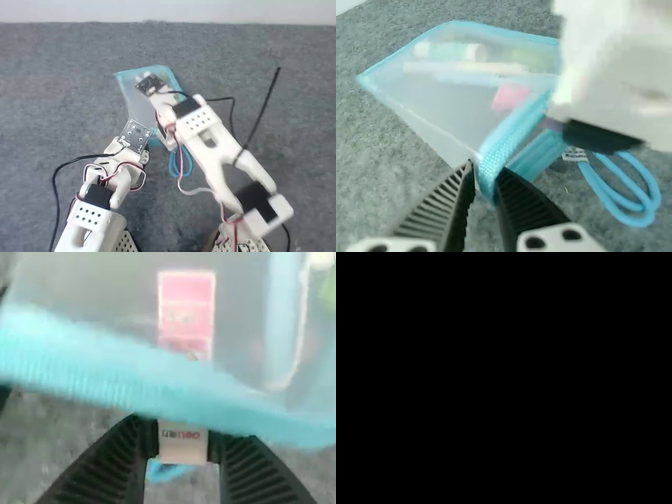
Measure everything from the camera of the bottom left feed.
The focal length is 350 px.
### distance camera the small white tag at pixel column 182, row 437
4.8 inches

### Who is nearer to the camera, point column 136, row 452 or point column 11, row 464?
point column 136, row 452

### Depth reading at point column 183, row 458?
4.9 inches

